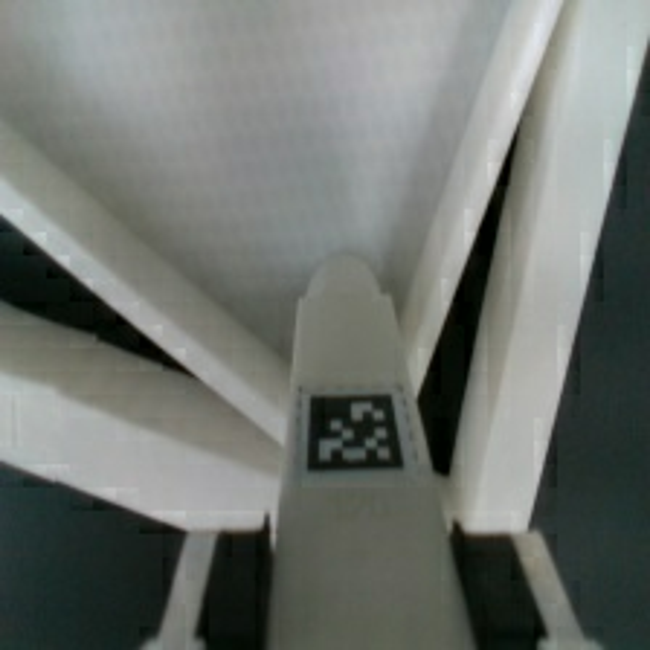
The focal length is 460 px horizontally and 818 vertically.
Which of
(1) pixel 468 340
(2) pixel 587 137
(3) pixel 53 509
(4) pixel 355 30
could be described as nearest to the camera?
(2) pixel 587 137

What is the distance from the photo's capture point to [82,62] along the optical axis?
0.549 feet

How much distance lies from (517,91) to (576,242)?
3.3 centimetres

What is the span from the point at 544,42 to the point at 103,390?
166 mm

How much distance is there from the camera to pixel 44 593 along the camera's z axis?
0.217m

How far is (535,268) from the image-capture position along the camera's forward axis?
0.487 feet

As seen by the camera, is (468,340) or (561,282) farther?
(468,340)

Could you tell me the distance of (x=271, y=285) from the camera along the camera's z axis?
0.180 meters

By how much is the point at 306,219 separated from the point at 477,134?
0.064m

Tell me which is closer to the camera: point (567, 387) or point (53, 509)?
point (567, 387)

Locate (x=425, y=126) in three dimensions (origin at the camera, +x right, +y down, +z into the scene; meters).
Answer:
(0.035, -0.040, 0.167)

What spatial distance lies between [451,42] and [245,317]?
0.315ft

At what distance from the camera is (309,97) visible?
0.167 m

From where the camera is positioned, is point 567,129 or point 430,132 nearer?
point 567,129

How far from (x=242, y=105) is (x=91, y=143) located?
0.058 meters

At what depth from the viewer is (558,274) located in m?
0.148

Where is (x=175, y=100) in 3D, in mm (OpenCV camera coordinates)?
(-57, -45, 169)

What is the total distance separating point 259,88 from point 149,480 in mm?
90

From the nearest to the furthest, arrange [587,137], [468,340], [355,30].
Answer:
[587,137] → [355,30] → [468,340]

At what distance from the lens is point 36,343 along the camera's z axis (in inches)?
7.03

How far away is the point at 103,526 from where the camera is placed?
20.8cm

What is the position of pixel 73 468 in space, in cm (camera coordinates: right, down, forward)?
(-9.4, 3.1, 16.9)

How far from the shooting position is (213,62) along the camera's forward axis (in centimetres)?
16.6
